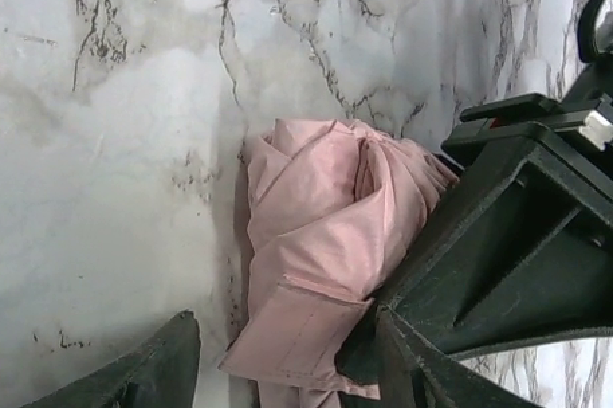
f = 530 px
Fingertips to the umbrella at (325,216): how far, in meters? A rough figure will do.

Around 0.03 m

